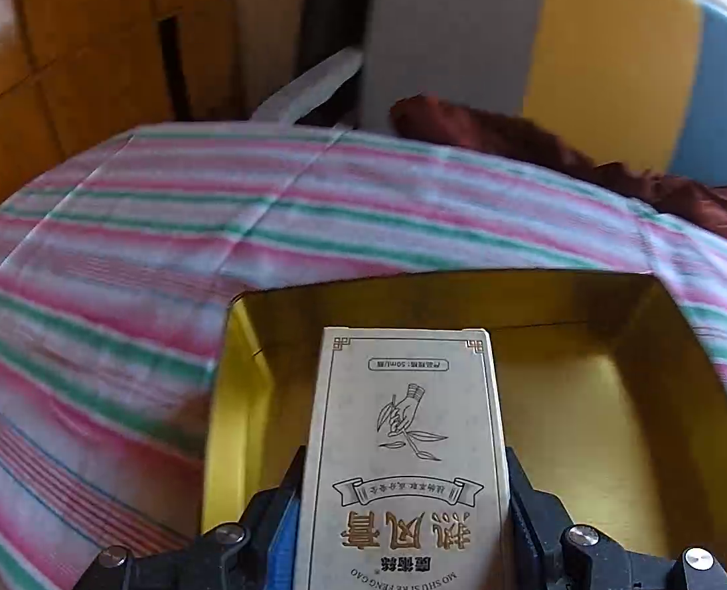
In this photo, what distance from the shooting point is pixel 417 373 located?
4.48 inches

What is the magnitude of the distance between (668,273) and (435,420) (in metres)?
0.342

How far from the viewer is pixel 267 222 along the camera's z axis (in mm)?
347

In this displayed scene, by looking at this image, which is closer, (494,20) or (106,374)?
(106,374)

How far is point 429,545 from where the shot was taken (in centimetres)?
7.9

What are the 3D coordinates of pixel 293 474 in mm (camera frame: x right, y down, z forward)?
(-19, 46, 97)

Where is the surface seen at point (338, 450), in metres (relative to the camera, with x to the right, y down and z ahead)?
(-0.007, 0.040, 0.099)

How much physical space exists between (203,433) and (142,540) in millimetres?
74

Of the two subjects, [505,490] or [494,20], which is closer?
[505,490]

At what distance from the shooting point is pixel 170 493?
0.188m

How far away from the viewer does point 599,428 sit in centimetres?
20.5

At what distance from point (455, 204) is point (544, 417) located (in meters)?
0.213

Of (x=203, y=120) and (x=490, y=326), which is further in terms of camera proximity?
(x=203, y=120)

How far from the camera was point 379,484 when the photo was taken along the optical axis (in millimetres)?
91

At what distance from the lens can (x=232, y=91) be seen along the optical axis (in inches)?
45.14

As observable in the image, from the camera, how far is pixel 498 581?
0.230 feet

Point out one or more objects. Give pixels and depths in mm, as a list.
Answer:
- maroon fabric (696, 202): 369 mm
- pale carton (407, 482): 91 mm
- striped cloth (95, 283): 309 mm
- open box (639, 402): 215 mm

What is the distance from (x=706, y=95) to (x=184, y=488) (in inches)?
44.51
